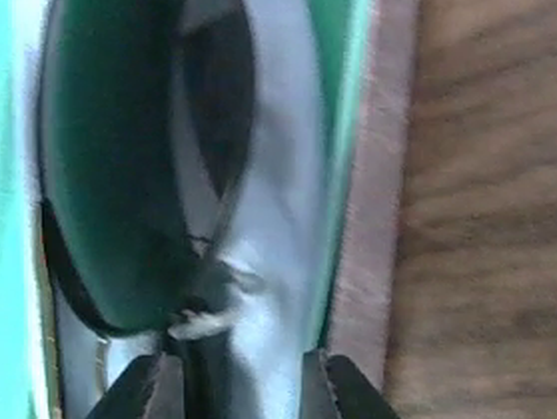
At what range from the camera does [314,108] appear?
11.1 centimetres

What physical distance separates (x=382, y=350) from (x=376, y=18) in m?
0.05

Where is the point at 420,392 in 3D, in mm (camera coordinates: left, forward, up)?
(-21, 121, -27)

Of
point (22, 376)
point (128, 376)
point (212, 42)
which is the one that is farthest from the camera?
point (22, 376)

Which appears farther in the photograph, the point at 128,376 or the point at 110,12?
the point at 110,12

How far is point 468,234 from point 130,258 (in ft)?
0.16

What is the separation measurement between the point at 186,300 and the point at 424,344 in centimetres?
3.6

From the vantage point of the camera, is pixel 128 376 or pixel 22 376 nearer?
pixel 128 376

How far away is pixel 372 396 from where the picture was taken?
8.4cm

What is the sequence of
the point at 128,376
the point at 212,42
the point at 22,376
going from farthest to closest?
the point at 22,376, the point at 212,42, the point at 128,376

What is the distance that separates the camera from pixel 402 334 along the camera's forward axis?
123mm

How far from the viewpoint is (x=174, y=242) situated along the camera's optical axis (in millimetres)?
114

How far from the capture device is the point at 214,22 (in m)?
0.11

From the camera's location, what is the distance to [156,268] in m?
0.11

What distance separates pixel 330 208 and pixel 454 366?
0.03 metres

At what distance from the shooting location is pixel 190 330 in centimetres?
11.4

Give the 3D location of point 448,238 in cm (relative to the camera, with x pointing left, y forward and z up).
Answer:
(-2.5, 11.8, -0.4)

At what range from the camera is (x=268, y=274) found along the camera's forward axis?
111 mm

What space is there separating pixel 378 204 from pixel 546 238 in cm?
2.3

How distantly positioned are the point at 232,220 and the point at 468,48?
43 millimetres

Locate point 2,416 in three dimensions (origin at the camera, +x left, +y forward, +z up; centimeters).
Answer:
(4.7, 13.3, -3.5)

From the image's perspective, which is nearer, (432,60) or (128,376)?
(128,376)

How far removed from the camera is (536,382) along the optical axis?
11.3 cm
